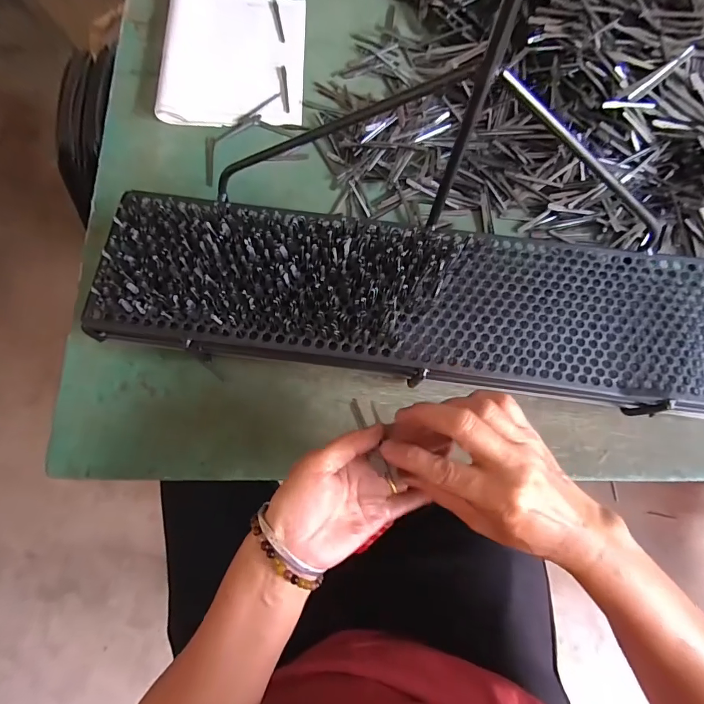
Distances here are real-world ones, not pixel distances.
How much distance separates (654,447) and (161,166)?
24.48 inches

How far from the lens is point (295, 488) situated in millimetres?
274

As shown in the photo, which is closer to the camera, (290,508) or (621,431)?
(290,508)

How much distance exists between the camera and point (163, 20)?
501 mm

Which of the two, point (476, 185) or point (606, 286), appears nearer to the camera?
point (606, 286)

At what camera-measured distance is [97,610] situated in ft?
3.03

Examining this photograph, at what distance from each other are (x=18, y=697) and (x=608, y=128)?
1.55 metres

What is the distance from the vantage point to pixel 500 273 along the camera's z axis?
1.242ft

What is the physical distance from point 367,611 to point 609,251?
0.44m

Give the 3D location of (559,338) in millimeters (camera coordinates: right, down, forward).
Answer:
(189, -12, 364)

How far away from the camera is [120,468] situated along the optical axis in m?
0.38

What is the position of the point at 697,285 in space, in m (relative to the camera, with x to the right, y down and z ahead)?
(0.327, -0.063, 0.378)

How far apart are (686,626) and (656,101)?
515 millimetres

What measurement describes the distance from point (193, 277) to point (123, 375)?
0.472 feet

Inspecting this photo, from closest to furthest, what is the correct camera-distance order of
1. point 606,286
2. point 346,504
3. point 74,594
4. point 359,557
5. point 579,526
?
point 579,526 → point 346,504 → point 606,286 → point 359,557 → point 74,594

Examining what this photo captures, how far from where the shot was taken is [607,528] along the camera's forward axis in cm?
26.4

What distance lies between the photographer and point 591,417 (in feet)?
1.35

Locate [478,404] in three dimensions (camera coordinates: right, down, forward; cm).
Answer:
(8.2, 3.4, 25.9)

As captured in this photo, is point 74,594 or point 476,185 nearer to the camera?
point 476,185

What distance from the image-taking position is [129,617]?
3.026ft

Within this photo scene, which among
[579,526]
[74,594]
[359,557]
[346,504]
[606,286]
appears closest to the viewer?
[579,526]

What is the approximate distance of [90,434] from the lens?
0.39m

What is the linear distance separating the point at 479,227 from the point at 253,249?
26.4 centimetres
